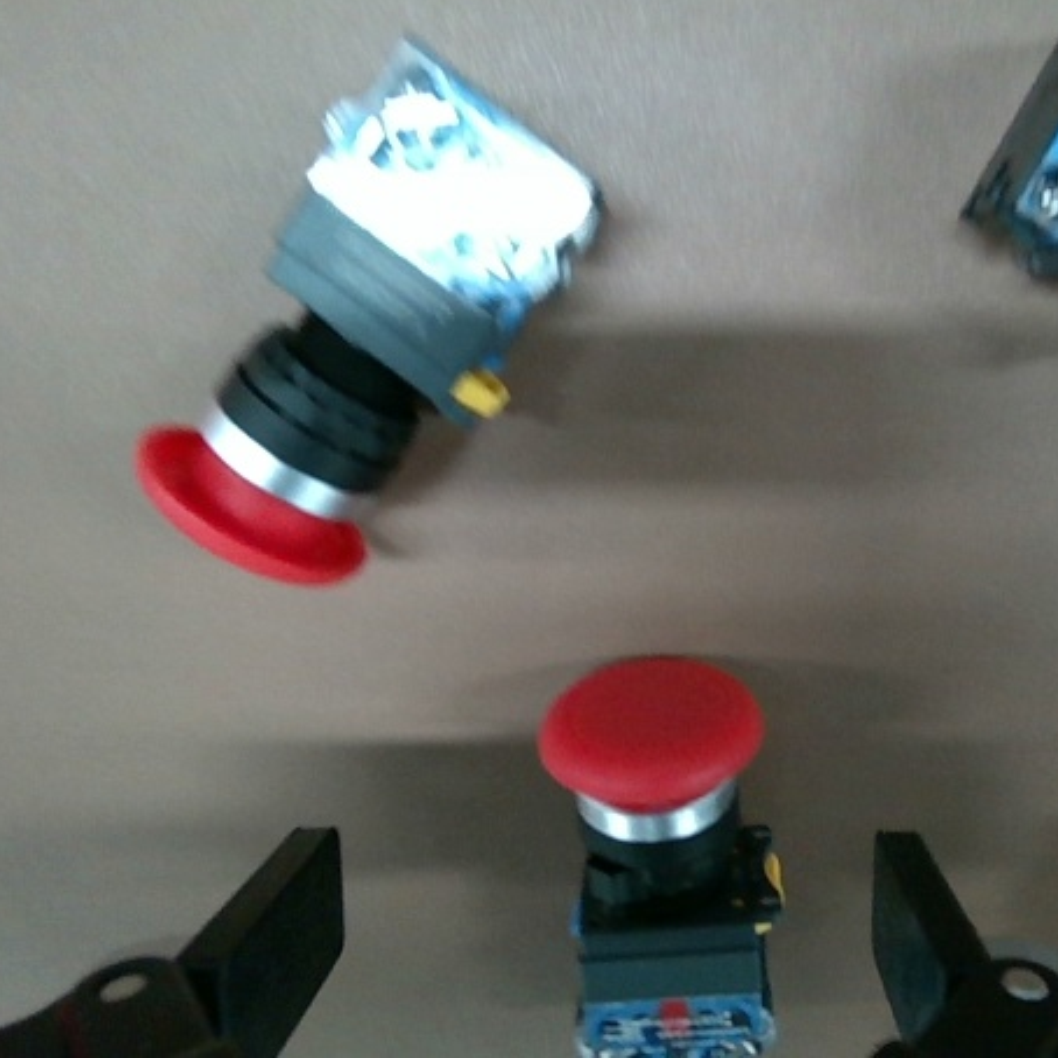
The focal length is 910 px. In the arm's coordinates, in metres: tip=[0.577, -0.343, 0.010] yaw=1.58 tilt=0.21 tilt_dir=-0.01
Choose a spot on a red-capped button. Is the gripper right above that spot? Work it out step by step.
Red-capped button: at (646, 732)
Spot straight below the gripper: (610, 850)
Offset right in the picture ≈ 0.007 m
Offset up in the picture ≈ 0.024 m
Picture right, in the arm's axes = (cos(yaw), sin(yaw)) = (cos(1.58), sin(1.58)) = (-0.009, 1.000)
Picture up, in the arm's axes = (-sin(yaw), cos(yaw)) = (-1.000, -0.009)
Move = offset right × picture right + offset up × picture up = 0.007 × (-0.009, 1.000) + 0.024 × (-1.000, -0.009) = (-0.024, 0.007) m
Goal = tip + move = (0.577, -0.343) + (-0.024, 0.007) = (0.553, -0.336) m
Distance to move = √((-0.024)² + 0.007²) = 0.025 m
Lined up (within 0.02 m)? 0.025 ≥ 0.02, so no
